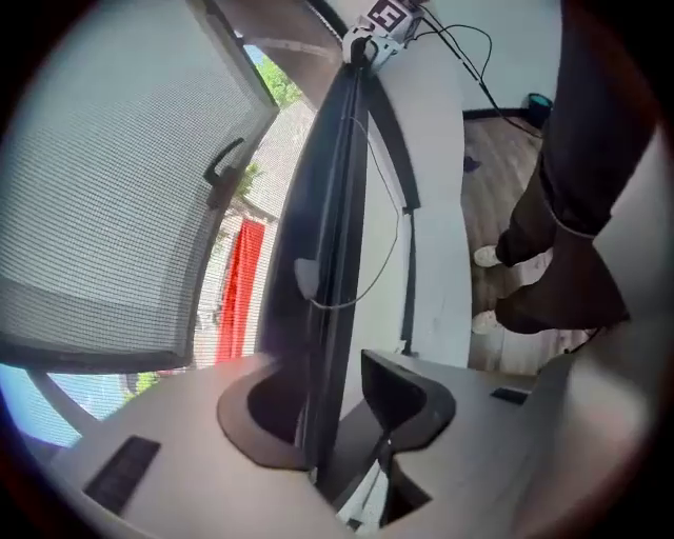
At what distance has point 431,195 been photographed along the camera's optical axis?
824 millimetres

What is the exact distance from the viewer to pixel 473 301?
71.4cm

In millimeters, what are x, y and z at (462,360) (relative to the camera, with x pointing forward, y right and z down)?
(635, 651, 484)

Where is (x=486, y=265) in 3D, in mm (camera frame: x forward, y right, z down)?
(703, 828, -13)

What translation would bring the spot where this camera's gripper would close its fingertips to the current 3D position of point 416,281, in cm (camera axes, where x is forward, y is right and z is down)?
(73.6, 43.6, 2.3)

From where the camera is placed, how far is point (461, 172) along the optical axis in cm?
61.1

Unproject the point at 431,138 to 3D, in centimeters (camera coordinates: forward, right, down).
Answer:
(49.5, 38.6, -54.0)

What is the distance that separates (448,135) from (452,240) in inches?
22.46

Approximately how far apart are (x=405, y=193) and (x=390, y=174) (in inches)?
7.15

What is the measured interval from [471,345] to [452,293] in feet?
1.028

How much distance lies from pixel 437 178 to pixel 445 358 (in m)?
0.949

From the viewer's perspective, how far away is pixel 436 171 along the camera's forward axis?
65.2cm

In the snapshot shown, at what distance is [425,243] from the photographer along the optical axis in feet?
2.889

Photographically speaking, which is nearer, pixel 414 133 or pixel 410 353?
pixel 414 133

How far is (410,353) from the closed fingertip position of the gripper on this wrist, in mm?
843

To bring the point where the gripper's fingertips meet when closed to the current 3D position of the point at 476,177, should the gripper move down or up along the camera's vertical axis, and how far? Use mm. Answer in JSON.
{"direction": "up", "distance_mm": 727}

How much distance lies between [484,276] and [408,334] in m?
0.558

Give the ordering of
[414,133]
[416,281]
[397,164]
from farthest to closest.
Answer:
[416,281] > [397,164] > [414,133]

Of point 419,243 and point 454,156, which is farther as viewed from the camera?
point 419,243

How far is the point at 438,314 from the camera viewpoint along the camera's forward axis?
0.752m

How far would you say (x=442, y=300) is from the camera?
2.501 feet

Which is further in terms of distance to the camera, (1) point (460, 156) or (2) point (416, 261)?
(2) point (416, 261)

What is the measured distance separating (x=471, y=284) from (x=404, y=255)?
413mm

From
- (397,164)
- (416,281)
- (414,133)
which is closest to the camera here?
(414,133)

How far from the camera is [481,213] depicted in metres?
0.806

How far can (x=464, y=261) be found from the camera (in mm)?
762
